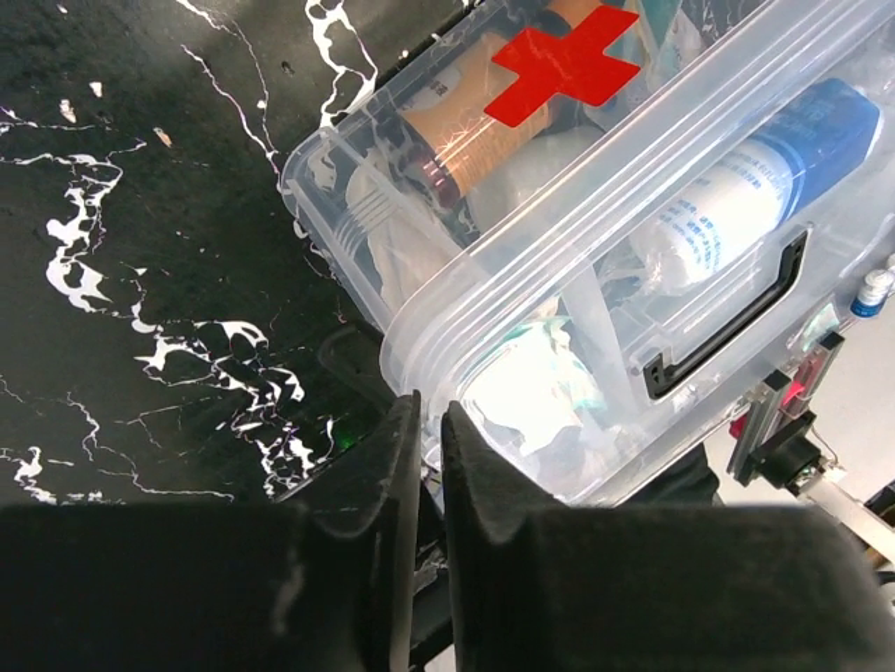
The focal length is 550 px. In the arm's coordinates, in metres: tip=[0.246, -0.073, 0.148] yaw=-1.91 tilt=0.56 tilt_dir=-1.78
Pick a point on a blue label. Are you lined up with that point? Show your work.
Blue label: at (825, 133)
Spot straight below the gripper: (355, 308)
Gap right in the image ≈ 0.143 m
Gap up in the image ≈ 0.043 m
Image right, in the arm's axes = (cos(yaw), sin(yaw)) = (cos(-1.91), sin(-1.91)) = (-0.333, -0.943)
Image up, in the arm's axes = (-sin(yaw), cos(yaw)) = (0.943, -0.333)
Move = gap right * image right + gap up * image up = 0.143 * (-0.333, -0.943) + 0.043 * (0.943, -0.333) = (-0.007, -0.149) m
Goal = tip + move = (0.246, -0.073) + (-0.007, -0.149) = (0.239, -0.222) m
Distance to move = sqrt((-0.007)^2 + (-0.149)^2) = 0.149 m
Lined up (within 0.02 m)? 0.149 >= 0.02, so no
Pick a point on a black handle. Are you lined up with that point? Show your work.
Black handle: at (663, 377)
Spot straight below the gripper: (355, 308)
Gap right in the image ≈ 0.103 m
Gap up in the image ≈ -0.045 m
Image right, in the arm's axes = (cos(yaw), sin(yaw)) = (cos(-1.91), sin(-1.91)) = (-0.333, -0.943)
Image up, in the arm's axes = (-sin(yaw), cos(yaw)) = (0.943, -0.333)
Move = gap right * image right + gap up * image up = 0.103 * (-0.333, -0.943) + (-0.045) * (0.943, -0.333) = (-0.077, -0.082) m
Goal = tip + move = (0.246, -0.073) + (-0.077, -0.082) = (0.169, -0.155) m
Distance to move = sqrt((-0.077)^2 + (-0.082)^2) = 0.112 m
Lined up (within 0.02 m)? 0.112 >= 0.02, so no
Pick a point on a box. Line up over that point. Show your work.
Box: at (589, 272)
Spot straight below the gripper: (355, 308)
Gap right in the image ≈ 0.053 m
Gap up in the image ≈ 0.023 m
Image right, in the arm's axes = (cos(yaw), sin(yaw)) = (cos(-1.91), sin(-1.91)) = (-0.333, -0.943)
Image up, in the arm's axes = (-sin(yaw), cos(yaw)) = (0.943, -0.333)
Move = gap right * image right + gap up * image up = 0.053 * (-0.333, -0.943) + 0.023 * (0.943, -0.333) = (0.004, -0.058) m
Goal = tip + move = (0.246, -0.073) + (0.004, -0.058) = (0.250, -0.131) m
Distance to move = sqrt(0.004^2 + (-0.058)^2) = 0.058 m
Lined up to begin with (within 0.02 m)? 0.058 >= 0.02, so no
